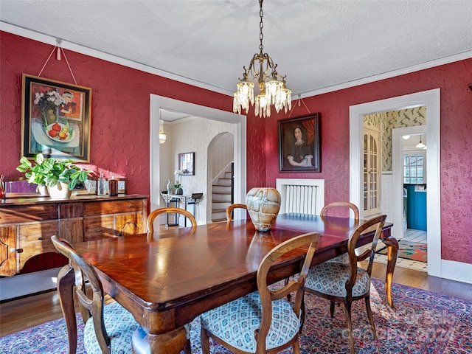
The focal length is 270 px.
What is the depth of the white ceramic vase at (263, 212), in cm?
187.2
